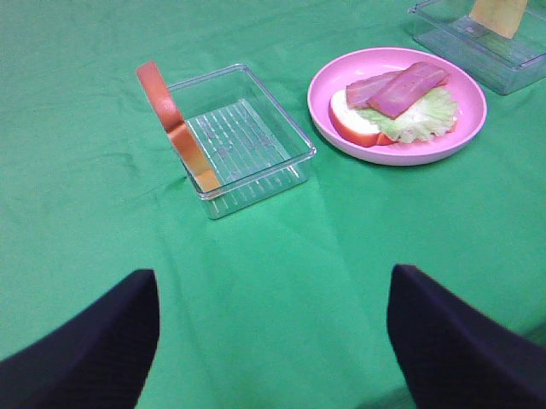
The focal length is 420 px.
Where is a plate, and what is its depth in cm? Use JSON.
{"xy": [367, 63], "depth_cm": 58.3}
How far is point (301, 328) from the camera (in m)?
0.363
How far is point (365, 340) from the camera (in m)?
0.355
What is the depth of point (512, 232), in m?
0.417
